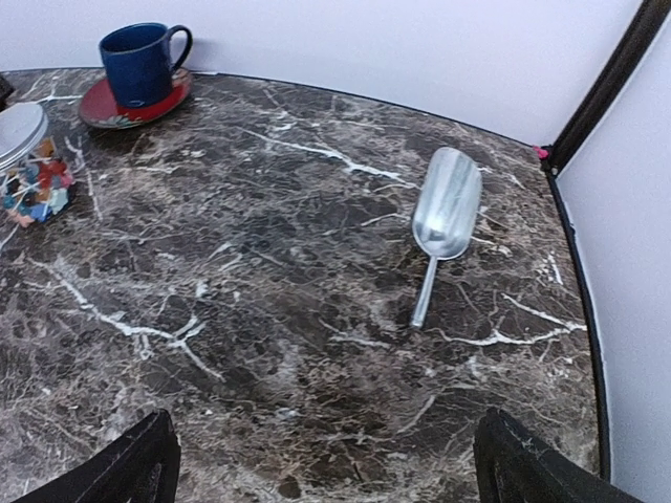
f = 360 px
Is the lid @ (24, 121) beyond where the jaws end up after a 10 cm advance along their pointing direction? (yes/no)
Yes
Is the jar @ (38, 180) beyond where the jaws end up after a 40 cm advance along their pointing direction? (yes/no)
No
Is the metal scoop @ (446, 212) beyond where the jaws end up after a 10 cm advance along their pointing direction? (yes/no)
Yes
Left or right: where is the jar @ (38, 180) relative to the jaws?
Left, judging by the image.
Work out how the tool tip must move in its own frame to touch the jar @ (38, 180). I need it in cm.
Move 27.1 cm to the left, 3.7 cm up and 19.9 cm forward.
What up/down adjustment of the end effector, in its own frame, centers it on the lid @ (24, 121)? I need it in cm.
The gripper should go 9.5 cm up.
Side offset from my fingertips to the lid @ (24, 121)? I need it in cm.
27.4 cm to the left, roughly.
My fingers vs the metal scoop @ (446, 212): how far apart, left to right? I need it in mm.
I'd say 105 mm to the right.
